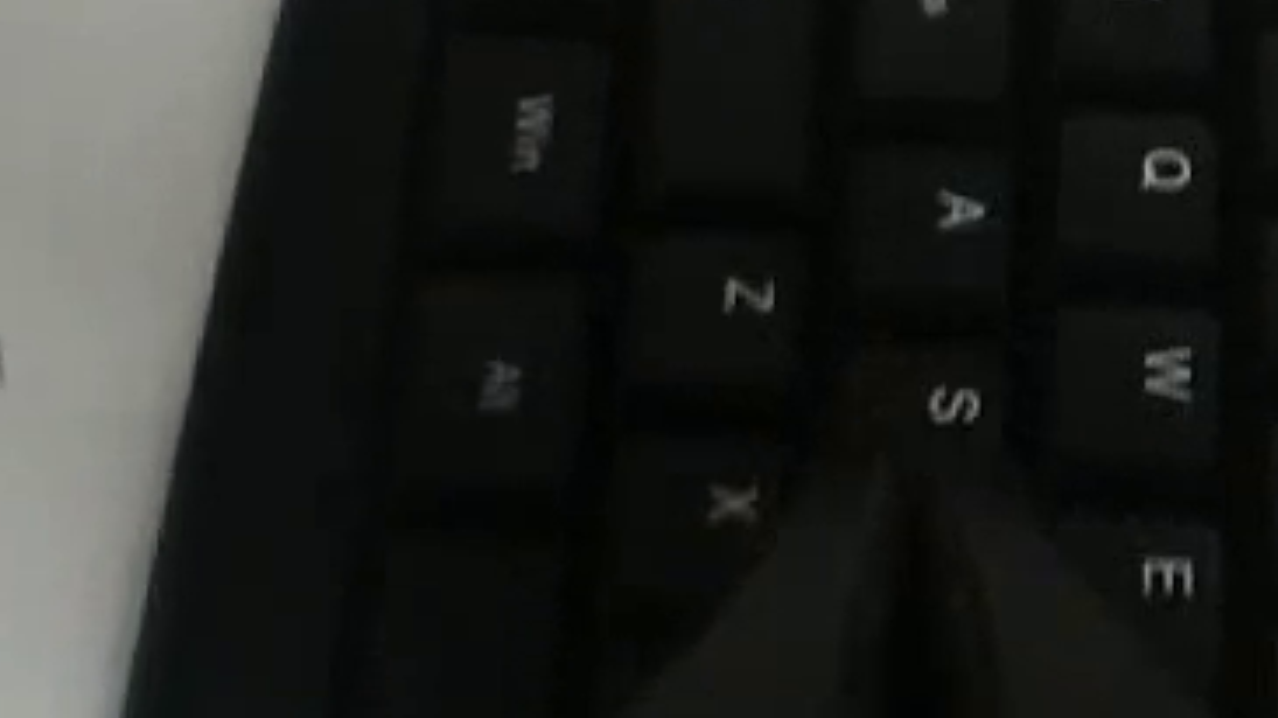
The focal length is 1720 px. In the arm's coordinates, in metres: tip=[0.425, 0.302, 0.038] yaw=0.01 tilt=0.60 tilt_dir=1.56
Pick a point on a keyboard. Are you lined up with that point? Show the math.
Keyboard: at (1251, 169)
Going straight down, the gripper lands at: (884, 646)
Offset right in the picture ≈ 0.032 m
Offset up in the picture ≈ 0.044 m
Picture right, in the arm's axes = (cos(yaw), sin(yaw)) = (cos(0.01), sin(0.01)) = (1.000, 0.010)
Picture up, in the arm's axes = (-sin(yaw), cos(yaw)) = (-0.010, 1.000)
Move = offset right * picture right + offset up * picture up = 0.032 * (1.000, 0.010) + 0.044 * (-0.010, 1.000) = (0.032, 0.044) m
New position = tip + move = (0.425, 0.302) + (0.032, 0.044) = (0.457, 0.346) m
Distance to move = sqrt(0.032^2 + 0.044^2) = 0.054 m
Lined up (within 0.02 m)? 0.054 >= 0.02, so no
